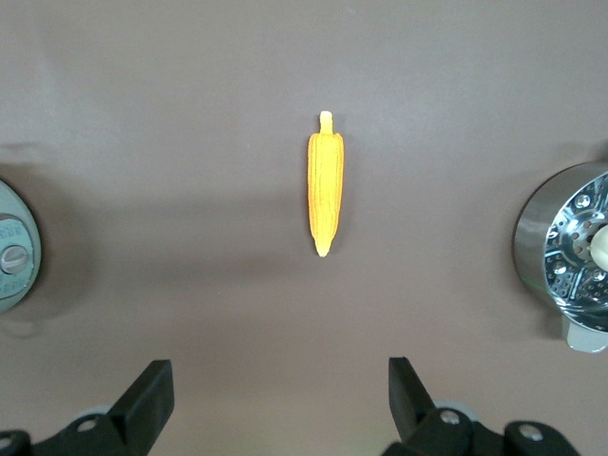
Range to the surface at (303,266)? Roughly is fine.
Roughly 23in.
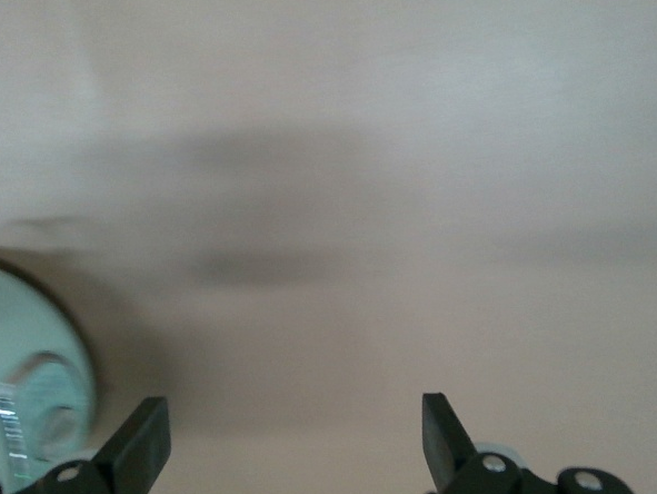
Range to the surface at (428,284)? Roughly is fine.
Roughly 15in.
